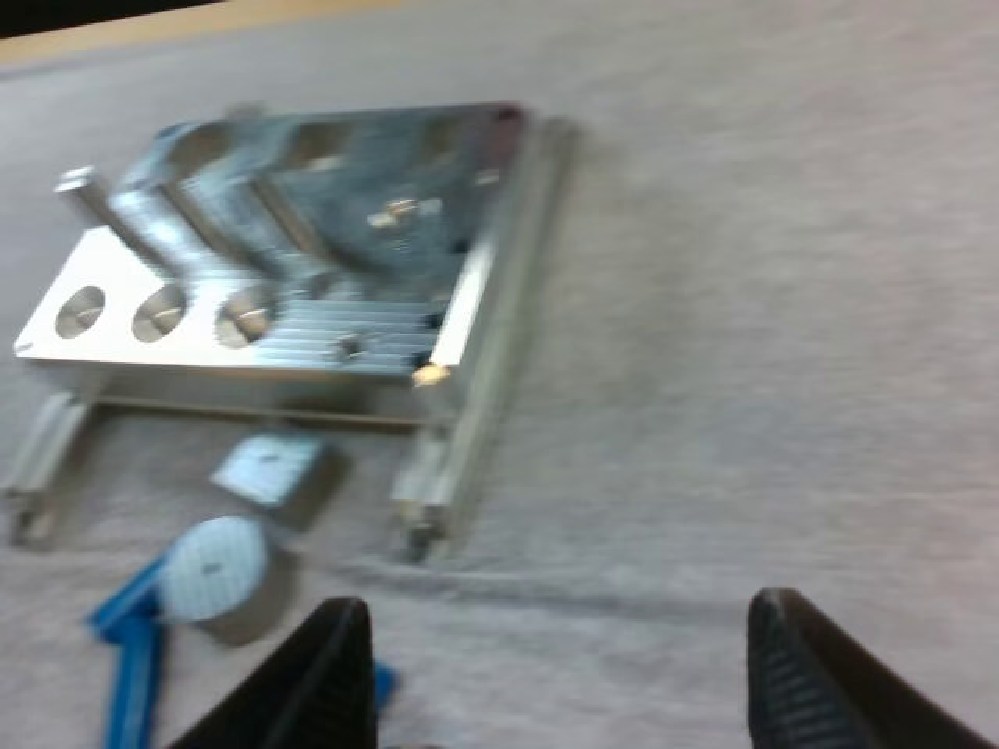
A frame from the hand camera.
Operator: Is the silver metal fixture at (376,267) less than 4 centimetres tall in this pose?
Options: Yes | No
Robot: No
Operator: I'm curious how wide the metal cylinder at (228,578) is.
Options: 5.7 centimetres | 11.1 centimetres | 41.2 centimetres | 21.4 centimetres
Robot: 5.7 centimetres
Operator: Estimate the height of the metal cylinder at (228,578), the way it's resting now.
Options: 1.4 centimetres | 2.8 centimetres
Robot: 2.8 centimetres
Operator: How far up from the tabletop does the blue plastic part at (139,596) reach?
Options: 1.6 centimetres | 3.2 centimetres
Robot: 1.6 centimetres
